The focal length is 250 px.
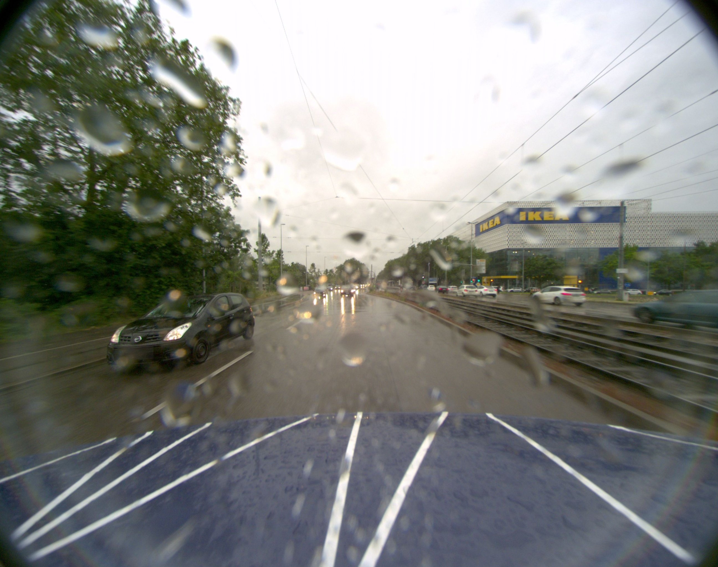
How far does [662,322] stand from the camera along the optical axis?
953 cm

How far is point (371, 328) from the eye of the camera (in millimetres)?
9869

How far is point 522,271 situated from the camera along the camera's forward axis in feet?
244

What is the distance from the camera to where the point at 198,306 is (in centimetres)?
683

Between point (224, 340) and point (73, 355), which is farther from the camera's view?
point (73, 355)

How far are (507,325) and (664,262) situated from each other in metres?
105

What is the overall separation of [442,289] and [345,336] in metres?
39.9

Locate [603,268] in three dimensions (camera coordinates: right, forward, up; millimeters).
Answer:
(72855, 75516, 5447)

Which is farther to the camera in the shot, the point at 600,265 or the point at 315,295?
the point at 600,265

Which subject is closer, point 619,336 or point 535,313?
point 619,336

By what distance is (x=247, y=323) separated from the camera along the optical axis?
24.1 ft

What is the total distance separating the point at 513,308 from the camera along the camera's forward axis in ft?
58.7

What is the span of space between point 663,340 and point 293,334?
1242cm

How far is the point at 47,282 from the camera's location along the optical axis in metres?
10.2

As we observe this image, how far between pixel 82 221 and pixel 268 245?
80.2ft

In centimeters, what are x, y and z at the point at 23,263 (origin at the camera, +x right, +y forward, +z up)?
(-1385, 1036, 92)

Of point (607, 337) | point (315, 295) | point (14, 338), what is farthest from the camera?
point (315, 295)

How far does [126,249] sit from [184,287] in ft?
14.6

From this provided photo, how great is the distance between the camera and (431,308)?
2100 centimetres

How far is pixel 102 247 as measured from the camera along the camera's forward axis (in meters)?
11.4

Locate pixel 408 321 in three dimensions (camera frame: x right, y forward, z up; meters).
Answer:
(2.09, 11.09, -1.55)

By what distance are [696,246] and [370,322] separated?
118178 mm

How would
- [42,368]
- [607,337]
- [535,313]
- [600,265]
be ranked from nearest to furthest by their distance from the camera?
[42,368]
[607,337]
[535,313]
[600,265]
